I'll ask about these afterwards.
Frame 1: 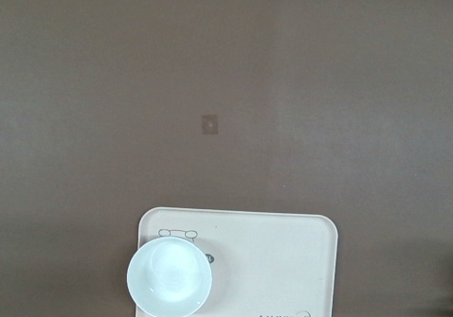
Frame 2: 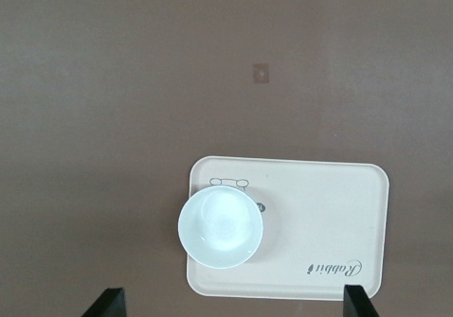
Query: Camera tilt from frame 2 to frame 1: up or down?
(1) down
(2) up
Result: (2)
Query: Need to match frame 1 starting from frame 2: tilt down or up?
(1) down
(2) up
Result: (2)
